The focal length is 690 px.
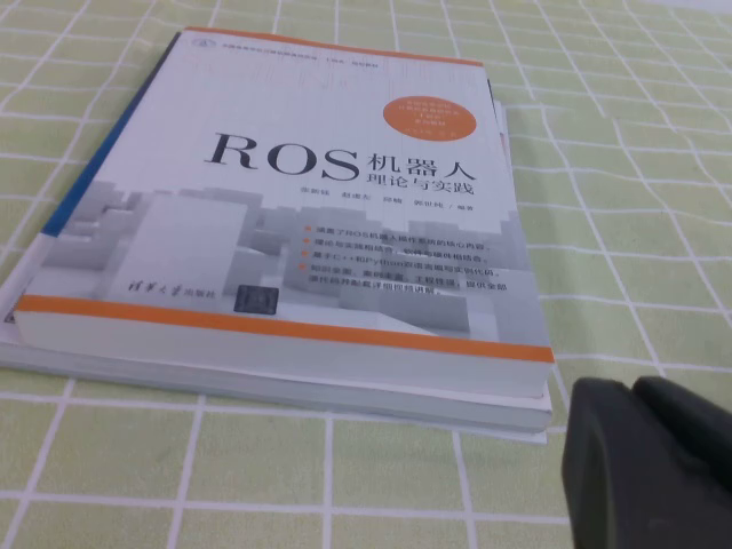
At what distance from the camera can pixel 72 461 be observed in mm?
252

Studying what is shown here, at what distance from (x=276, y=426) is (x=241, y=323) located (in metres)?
0.042

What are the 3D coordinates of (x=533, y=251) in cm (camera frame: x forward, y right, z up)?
(35.2, 8.3, 1.5)

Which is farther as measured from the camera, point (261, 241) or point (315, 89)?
point (315, 89)

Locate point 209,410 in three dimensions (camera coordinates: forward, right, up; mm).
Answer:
(271, -62, -50)

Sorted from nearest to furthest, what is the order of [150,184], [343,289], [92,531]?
[92,531] < [343,289] < [150,184]

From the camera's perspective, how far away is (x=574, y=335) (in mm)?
309

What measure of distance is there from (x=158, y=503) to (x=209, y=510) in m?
0.018

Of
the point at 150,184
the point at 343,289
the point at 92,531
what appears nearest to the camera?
the point at 92,531

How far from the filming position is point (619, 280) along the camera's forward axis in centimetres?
33.8

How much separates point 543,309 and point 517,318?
0.059 m

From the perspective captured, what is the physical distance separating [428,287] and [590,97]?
28.6cm

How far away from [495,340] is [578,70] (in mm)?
344

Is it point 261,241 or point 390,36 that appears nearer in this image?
point 261,241

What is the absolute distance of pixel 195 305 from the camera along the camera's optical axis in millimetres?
265

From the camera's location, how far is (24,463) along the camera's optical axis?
0.251m

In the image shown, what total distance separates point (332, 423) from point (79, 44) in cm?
37.8

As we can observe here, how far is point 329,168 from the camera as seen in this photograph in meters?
0.340

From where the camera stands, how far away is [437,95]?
40.6 cm

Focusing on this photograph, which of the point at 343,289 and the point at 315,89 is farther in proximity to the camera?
the point at 315,89

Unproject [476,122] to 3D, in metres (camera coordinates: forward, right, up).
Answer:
(0.385, 0.059, 0.088)

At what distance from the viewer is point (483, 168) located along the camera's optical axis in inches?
13.72

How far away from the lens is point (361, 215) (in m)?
0.311
